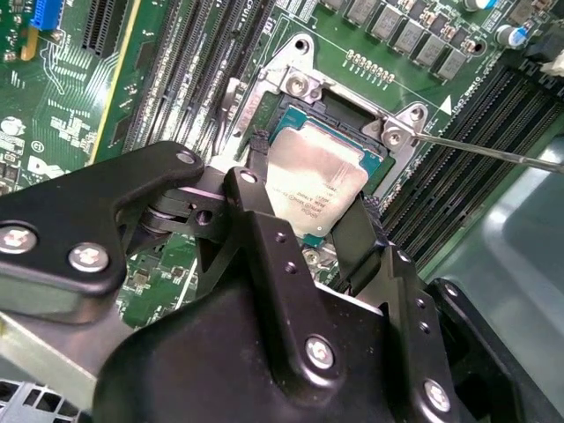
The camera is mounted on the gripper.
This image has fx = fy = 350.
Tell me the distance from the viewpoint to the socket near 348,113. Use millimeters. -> approx. 147 mm
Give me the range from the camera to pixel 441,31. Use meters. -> approx. 0.131 m
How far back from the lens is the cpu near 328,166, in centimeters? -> approx. 14.4 cm
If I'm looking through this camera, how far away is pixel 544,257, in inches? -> approx. 5.6 in
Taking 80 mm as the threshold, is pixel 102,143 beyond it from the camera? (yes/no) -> yes
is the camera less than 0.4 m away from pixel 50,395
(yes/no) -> yes
